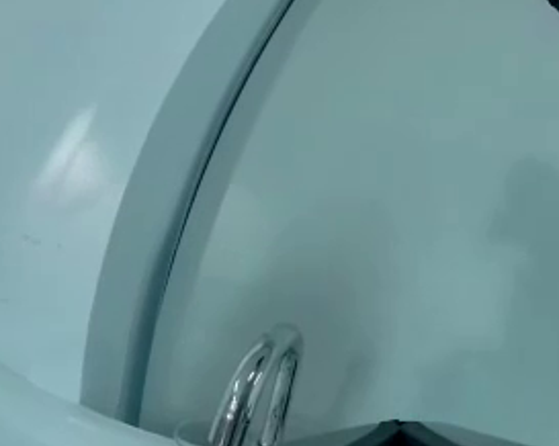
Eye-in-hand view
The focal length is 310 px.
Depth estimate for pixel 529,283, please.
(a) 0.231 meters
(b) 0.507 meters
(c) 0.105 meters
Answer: b
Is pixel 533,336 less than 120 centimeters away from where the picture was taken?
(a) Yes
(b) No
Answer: a
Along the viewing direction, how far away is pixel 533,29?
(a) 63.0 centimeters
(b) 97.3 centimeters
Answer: a
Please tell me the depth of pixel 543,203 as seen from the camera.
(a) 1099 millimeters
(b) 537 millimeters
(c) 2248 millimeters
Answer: b
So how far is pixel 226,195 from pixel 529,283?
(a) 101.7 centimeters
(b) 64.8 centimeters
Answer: b
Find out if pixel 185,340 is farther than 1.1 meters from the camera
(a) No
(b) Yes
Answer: a
